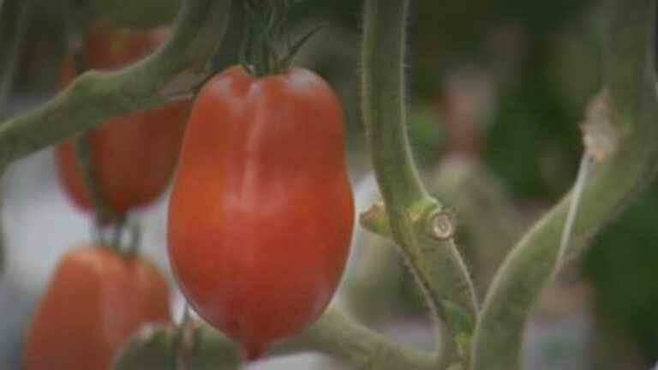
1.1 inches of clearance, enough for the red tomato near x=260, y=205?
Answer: nope
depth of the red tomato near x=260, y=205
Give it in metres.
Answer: 0.891 metres
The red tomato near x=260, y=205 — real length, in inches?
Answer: 3.7 inches
